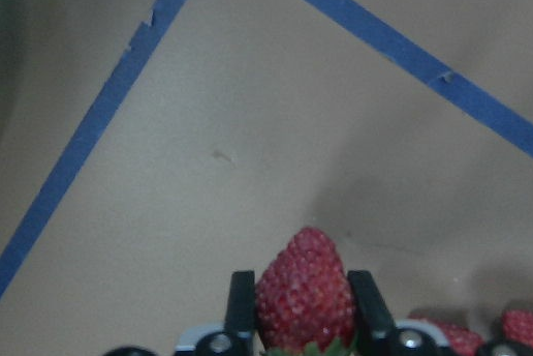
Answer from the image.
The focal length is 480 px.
> What's the distance to the strawberry at (306, 303) from the camera position?
(A) 25.4cm
(B) 50.0cm
(C) 12.9cm
(C) 12.9cm
